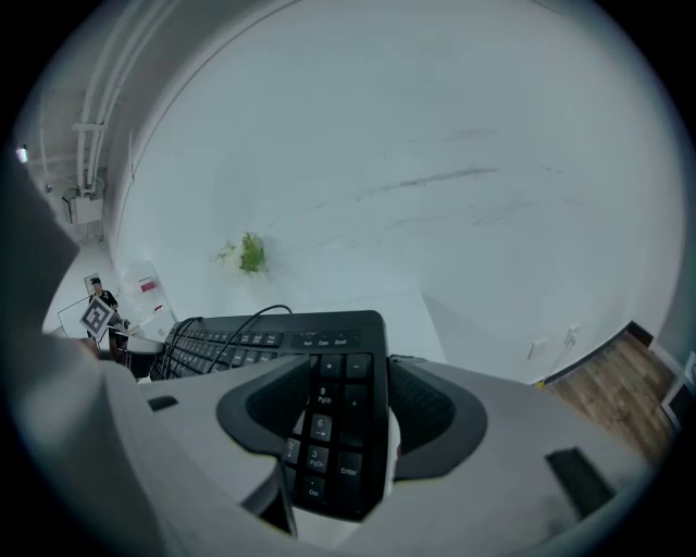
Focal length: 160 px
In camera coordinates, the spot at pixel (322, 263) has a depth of 52 cm.
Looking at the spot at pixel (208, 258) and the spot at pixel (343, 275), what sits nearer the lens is the spot at pixel (343, 275).
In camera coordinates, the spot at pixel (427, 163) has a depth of 36 cm.
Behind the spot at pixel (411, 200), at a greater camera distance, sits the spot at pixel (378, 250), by 6 cm.
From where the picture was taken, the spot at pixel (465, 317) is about 47 cm away.
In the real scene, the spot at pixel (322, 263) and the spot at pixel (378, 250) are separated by 18 cm, point to point.
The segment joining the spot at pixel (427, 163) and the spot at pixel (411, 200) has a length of 11 cm.
